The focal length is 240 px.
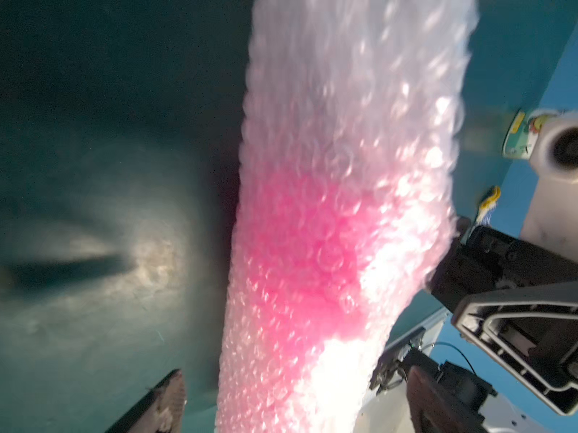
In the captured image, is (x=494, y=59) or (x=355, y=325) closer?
(x=355, y=325)

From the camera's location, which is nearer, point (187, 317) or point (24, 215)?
point (24, 215)

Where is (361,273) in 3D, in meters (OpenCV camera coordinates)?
(0.022, 0.017, 0.074)

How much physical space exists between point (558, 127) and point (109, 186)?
0.23 m

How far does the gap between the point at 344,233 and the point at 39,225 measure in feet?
0.36

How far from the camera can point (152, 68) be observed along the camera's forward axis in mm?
96

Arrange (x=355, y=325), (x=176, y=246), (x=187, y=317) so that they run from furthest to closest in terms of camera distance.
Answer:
(x=187, y=317)
(x=176, y=246)
(x=355, y=325)

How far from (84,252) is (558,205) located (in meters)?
0.25

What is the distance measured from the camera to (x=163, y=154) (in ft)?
0.36

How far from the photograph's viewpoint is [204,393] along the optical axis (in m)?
0.18

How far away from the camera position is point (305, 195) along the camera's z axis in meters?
0.07

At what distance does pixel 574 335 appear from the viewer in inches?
4.29

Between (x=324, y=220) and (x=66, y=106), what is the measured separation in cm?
9.4

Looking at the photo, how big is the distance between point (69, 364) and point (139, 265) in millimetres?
53

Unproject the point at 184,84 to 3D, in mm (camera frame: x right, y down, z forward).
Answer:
(-43, -52, 104)

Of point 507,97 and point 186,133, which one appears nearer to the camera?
point 186,133

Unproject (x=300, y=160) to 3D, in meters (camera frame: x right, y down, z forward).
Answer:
(0.003, -0.015, 0.069)

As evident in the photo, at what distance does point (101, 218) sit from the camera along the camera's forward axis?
10.3 cm

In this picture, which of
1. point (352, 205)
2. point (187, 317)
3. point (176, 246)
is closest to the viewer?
point (352, 205)

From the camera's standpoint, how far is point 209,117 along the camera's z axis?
0.11 meters

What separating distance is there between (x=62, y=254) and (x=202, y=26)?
0.337 ft

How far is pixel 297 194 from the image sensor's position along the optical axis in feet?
0.24

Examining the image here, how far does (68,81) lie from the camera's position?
8.4cm
